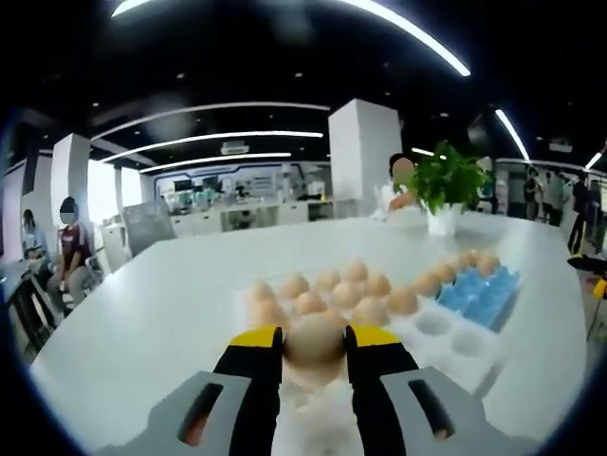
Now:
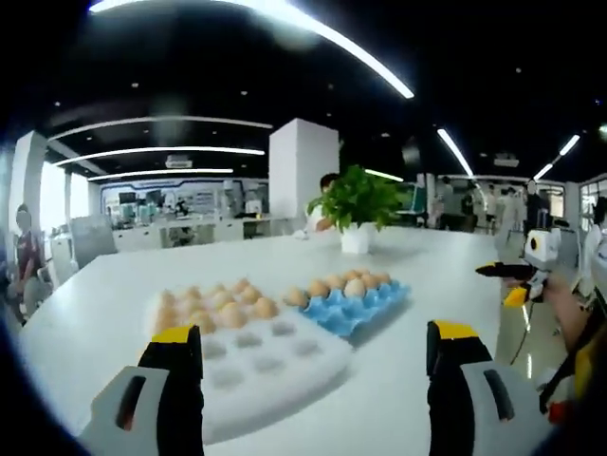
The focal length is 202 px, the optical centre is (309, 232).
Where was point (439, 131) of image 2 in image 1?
[497, 112]
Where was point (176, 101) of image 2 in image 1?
[228, 87]
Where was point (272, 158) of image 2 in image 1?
[332, 140]
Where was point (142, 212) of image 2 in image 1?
[200, 198]
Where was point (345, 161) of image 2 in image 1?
[406, 141]
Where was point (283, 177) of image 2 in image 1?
[345, 158]
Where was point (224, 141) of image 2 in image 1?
[280, 124]
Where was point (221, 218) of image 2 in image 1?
[284, 201]
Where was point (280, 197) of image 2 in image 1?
[343, 178]
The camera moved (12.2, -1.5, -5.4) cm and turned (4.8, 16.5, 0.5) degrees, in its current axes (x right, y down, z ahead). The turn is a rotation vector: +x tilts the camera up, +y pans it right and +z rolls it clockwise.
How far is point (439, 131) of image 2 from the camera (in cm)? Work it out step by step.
Match in image 1: (497, 112)
Lens distortion: too large to triangulate
Estimated depth ~ 328.8 cm
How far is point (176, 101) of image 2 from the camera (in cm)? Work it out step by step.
Match in image 1: (228, 87)
Lens distortion: too large to triangulate
Estimated depth ~ 210.8 cm
